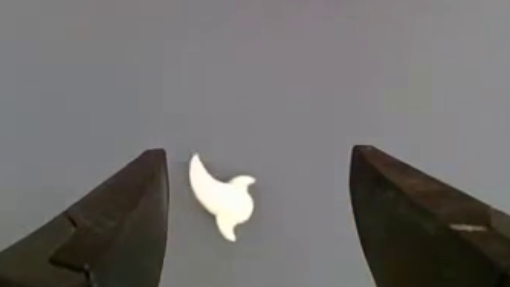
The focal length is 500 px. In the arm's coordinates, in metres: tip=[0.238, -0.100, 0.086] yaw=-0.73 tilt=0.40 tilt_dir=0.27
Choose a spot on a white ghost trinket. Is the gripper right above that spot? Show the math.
White ghost trinket: pixel (223, 199)
Going straight down, the gripper lands at: (186, 136)
Offset right in the picture ≈ 0.014 m
Offset up in the picture ≈ -0.025 m
Picture right, in the arm's axes = (cos(yaw), sin(yaw)) = (cos(-0.73), sin(-0.73)) = (0.745, -0.667)
Picture up, in the arm's axes = (-sin(yaw), cos(yaw)) = (0.667, 0.745)
Move = offset right * picture right + offset up * picture up = 0.014 * (0.745, -0.667) + (-0.025) * (0.667, 0.745) = (-0.006, -0.028) m
Target = tip + move = (0.238, -0.100) + (-0.006, -0.028) = (0.232, -0.128) m
Distance to move = sqrt((-0.006)^2 + (-0.028)^2) = 0.029 m
Lined up (within 0.02 m)? 0.029 >= 0.02, so no
